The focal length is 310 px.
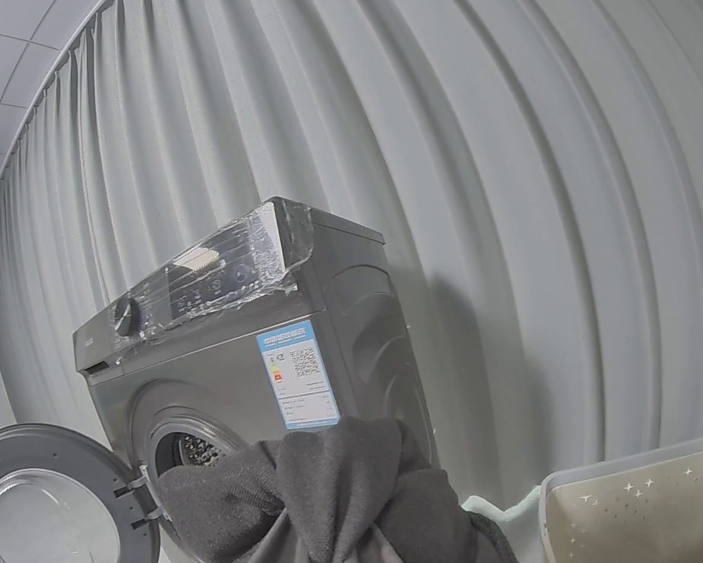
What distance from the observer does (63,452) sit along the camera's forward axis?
1.209 feet

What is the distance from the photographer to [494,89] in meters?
0.70

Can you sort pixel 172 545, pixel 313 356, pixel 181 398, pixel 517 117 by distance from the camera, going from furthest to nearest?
1. pixel 517 117
2. pixel 172 545
3. pixel 181 398
4. pixel 313 356

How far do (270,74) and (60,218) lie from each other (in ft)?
4.83

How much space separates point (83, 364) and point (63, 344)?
5.199 feet

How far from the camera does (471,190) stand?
0.78 metres

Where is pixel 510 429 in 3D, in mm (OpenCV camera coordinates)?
(437, 378, 723)

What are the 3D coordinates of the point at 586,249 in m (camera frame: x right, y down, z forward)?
(0.586, -0.101, 0.690)

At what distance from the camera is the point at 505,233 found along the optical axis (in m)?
0.78

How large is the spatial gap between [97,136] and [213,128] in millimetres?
866

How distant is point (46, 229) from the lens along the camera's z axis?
1.43 metres

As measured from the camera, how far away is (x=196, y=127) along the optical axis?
39.32 inches

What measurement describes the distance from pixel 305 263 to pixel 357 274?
0.15 metres

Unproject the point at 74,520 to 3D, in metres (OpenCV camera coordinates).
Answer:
(-0.532, 0.437, 0.334)

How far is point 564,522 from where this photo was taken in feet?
1.25

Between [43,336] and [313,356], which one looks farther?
[43,336]

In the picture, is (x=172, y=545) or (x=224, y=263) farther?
(x=172, y=545)

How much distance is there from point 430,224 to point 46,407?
9.991 ft

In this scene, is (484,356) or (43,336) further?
(43,336)

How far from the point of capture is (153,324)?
0.37 metres

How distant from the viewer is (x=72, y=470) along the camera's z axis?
366mm

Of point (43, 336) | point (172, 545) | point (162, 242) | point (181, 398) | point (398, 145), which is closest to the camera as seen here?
point (181, 398)

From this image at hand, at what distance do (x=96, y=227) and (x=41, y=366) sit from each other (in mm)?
1548
